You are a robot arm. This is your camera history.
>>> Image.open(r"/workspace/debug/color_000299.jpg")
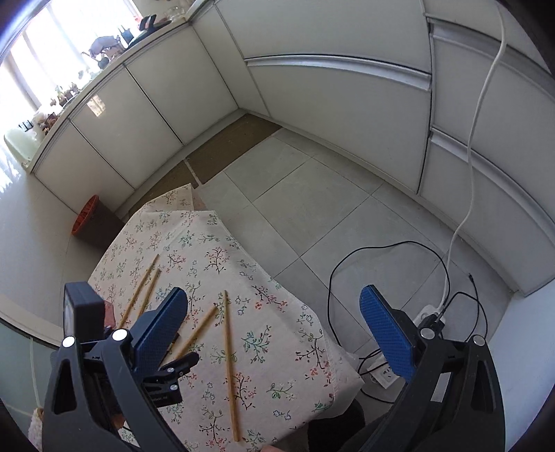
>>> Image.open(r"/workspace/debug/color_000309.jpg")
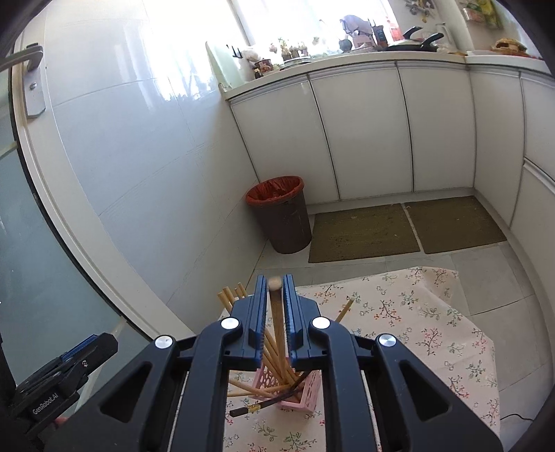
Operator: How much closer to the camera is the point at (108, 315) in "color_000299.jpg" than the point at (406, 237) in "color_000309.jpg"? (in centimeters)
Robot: 44.4 cm
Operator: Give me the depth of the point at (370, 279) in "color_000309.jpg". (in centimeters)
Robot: approximately 41.3 cm
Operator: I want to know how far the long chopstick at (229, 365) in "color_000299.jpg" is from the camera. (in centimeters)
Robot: approximately 25.1 cm
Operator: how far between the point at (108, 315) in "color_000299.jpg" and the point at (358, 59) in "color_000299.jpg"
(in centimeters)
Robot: approximately 80.9 cm
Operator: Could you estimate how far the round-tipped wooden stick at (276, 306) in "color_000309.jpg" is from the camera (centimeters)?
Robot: approximately 12.5 cm
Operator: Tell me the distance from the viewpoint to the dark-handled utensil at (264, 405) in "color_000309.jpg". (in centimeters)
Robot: approximately 18.3 cm
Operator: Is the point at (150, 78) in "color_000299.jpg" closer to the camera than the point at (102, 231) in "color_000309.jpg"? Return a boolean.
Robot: false
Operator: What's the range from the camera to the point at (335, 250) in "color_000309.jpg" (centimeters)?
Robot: approximately 91.9 cm
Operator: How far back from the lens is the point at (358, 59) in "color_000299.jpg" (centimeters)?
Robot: approximately 31.6 cm
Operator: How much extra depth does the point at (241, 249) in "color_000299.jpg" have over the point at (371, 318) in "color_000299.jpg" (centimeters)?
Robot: approximately 31.2 cm
